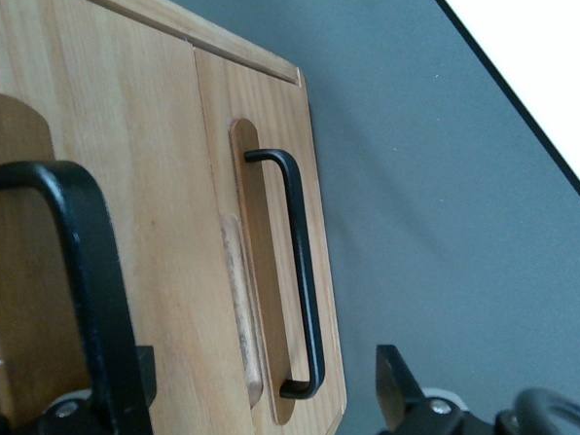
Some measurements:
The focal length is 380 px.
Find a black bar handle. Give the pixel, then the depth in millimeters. 81,271, 96 millimetres
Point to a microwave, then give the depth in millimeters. I don't see a microwave.
